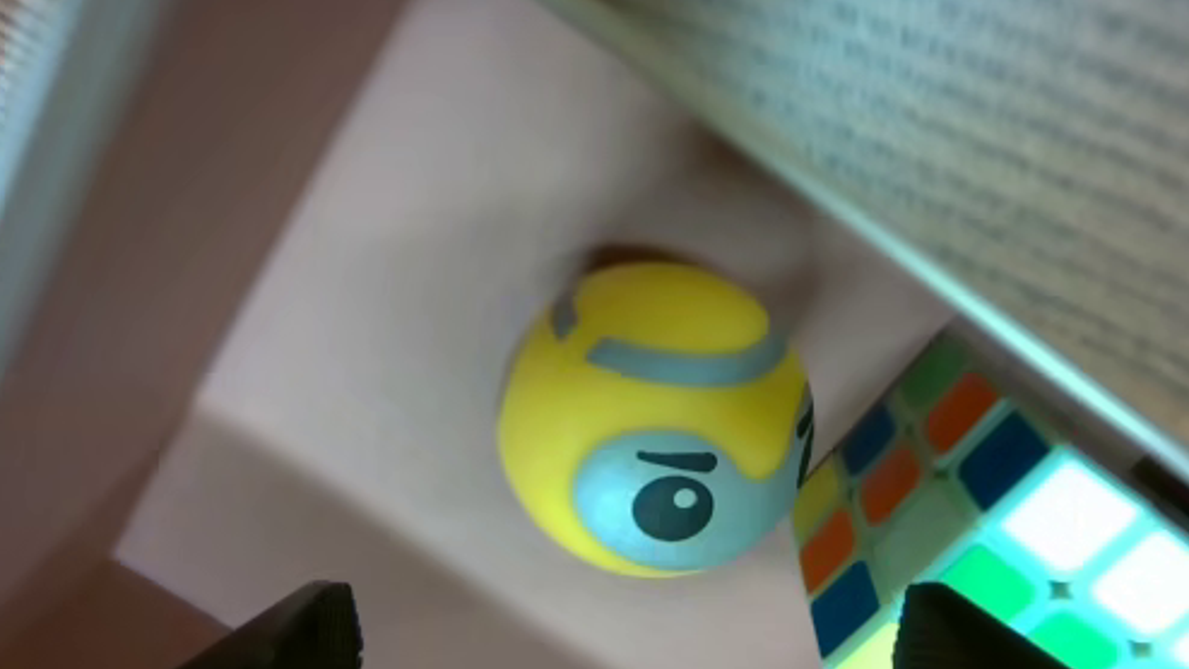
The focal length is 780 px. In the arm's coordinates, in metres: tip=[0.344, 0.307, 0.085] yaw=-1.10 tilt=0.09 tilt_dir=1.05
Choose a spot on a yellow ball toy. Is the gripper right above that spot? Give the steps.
Yellow ball toy: pixel (655, 417)
Going straight down, the gripper lands at: (624, 492)
Offset right in the image ≈ 0.005 m
Offset up in the image ≈ 0.012 m
Image right, in the arm's axes = (cos(yaw), sin(yaw)) = (cos(-1.10), sin(-1.10)) = (0.454, -0.891)
Image up, in the arm's axes = (-sin(yaw), cos(yaw)) = (0.891, 0.454)
Move = offset right × image right + offset up × image up = 0.005 × (0.454, -0.891) + 0.012 × (0.891, 0.454) = (0.013, 0.001) m
New position = tip + move = (0.344, 0.307) + (0.013, 0.001) = (0.357, 0.308) m
Length of the move = √(0.013² + 0.001²) = 0.013 m
Lined up (within 0.02 m)? 0.013 < 0.02, so yes
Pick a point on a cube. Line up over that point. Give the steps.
Cube: pixel (954, 496)
Going straight down, the gripper lands at: (624, 492)
Offset right in the image ≈ 0.056 m
Offset up in the image ≈ -0.005 m
Image right, in the arm's axes = (cos(yaw), sin(yaw)) = (cos(-1.10), sin(-1.10)) = (0.454, -0.891)
Image up, in the arm's axes = (-sin(yaw), cos(yaw)) = (0.891, 0.454)
Move = offset right × image right + offset up × image up = 0.056 × (0.454, -0.891) + (-0.005) × (0.891, 0.454) = (0.021, -0.052) m
New position = tip + move = (0.344, 0.307) + (0.021, -0.052) = (0.365, 0.255) m
Length of the move = √(0.021² + (-0.052)²) = 0.056 m
Lined up before moving (within 0.02 m)? 0.056 ≥ 0.02, so no
